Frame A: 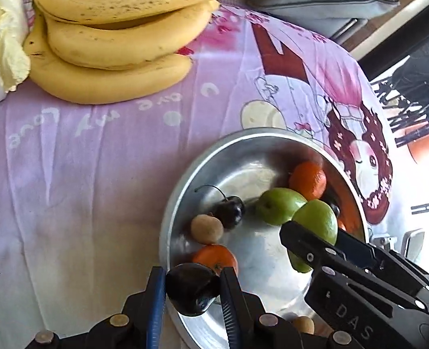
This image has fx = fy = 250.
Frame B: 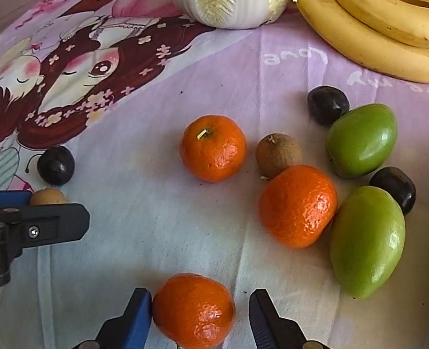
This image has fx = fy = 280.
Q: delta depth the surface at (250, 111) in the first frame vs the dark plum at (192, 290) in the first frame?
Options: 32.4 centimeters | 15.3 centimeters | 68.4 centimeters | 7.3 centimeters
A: 15.3 centimeters
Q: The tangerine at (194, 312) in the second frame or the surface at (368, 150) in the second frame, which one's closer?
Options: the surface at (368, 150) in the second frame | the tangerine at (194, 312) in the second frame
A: the tangerine at (194, 312) in the second frame
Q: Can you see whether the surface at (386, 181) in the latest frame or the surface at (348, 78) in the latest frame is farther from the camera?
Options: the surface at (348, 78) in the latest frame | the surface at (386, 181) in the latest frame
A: the surface at (348, 78) in the latest frame
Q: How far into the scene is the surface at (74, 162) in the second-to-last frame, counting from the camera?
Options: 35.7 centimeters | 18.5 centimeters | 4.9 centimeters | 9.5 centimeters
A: 18.5 centimeters
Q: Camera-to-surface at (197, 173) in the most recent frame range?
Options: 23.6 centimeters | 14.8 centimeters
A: 14.8 centimeters
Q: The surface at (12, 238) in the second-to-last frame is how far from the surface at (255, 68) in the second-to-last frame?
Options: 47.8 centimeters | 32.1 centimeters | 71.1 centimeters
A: 32.1 centimeters
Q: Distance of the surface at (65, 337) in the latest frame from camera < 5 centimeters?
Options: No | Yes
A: No
